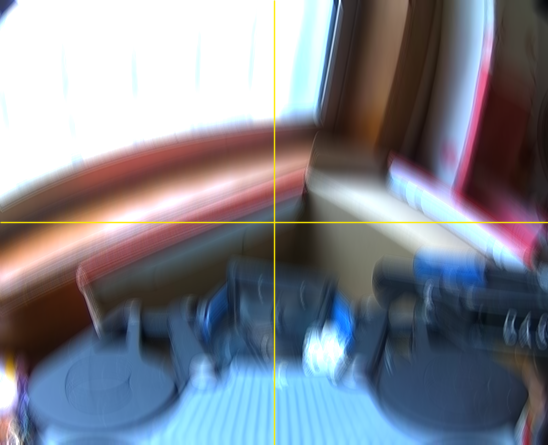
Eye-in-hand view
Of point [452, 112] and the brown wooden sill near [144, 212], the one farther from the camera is point [452, 112].
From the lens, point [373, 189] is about 0.35 meters away.
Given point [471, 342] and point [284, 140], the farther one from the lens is point [284, 140].
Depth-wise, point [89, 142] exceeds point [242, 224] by 0.06 meters.
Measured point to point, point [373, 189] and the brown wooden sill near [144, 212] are 0.30 meters apart.
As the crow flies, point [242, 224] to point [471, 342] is 0.20 meters.
